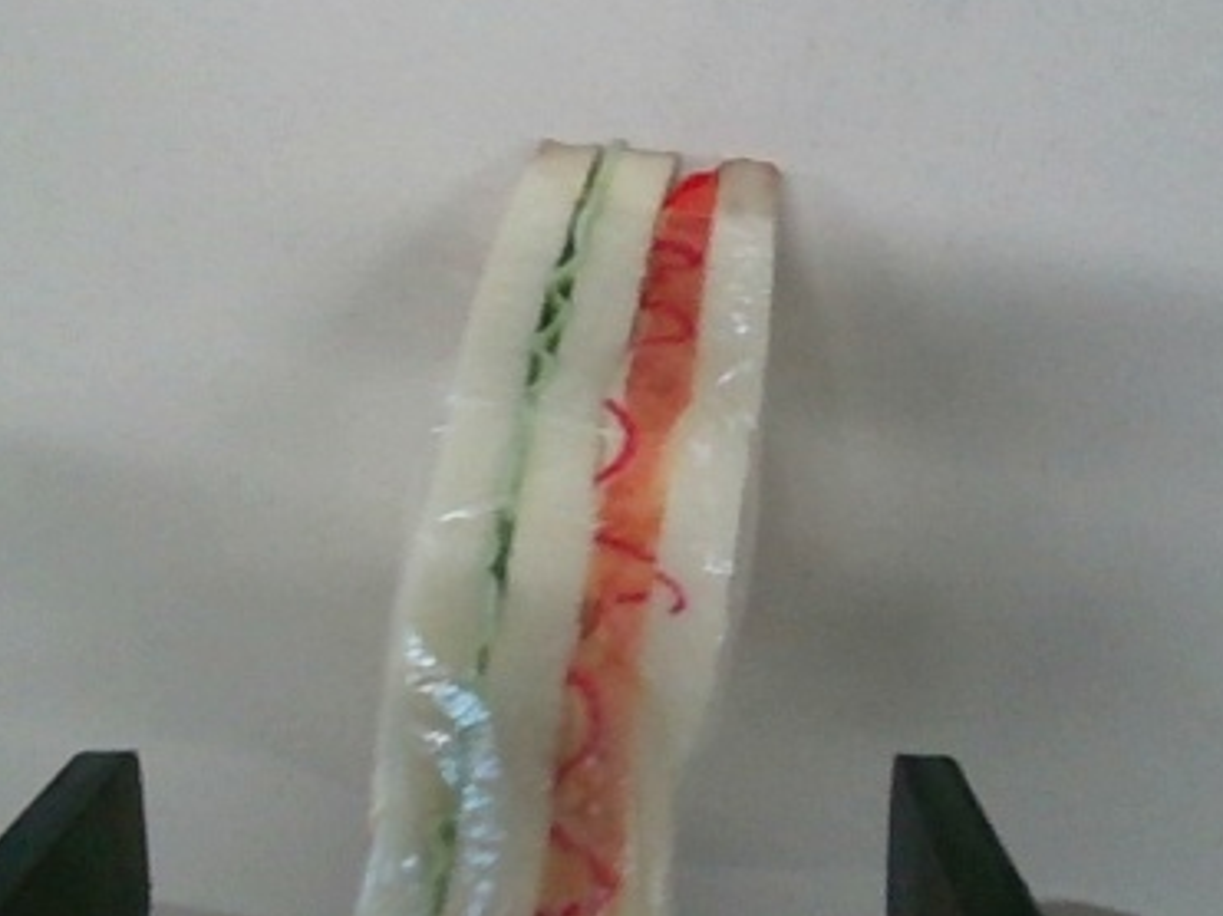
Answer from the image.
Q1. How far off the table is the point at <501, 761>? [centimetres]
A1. 8.6 cm

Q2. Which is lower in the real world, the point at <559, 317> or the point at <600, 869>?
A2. the point at <559, 317>

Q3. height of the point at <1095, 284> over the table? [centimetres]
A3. 0.0 cm

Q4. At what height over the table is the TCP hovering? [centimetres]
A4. 10.2 cm

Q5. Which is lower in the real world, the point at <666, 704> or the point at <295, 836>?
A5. the point at <295, 836>

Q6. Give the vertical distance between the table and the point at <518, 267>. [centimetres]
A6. 3.7 cm

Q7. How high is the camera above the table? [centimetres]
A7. 24.5 cm

